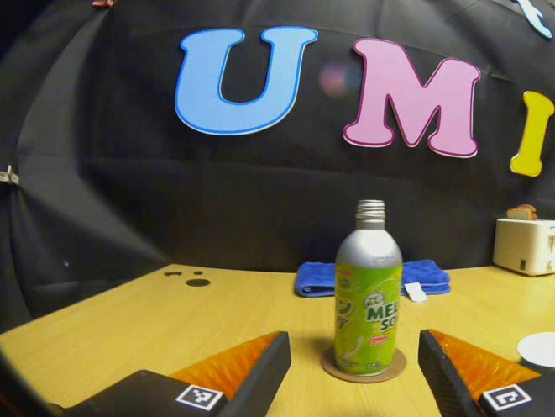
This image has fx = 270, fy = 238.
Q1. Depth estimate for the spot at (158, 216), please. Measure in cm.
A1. Somewhere near 55.9 cm.

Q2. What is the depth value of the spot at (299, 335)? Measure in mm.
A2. It's about 296 mm away.

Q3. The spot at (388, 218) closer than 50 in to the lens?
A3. yes

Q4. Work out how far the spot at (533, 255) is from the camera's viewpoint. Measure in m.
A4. The camera is 0.417 m from the spot at (533, 255).

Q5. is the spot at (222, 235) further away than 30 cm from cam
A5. yes

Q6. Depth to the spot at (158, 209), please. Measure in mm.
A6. Close to 555 mm.

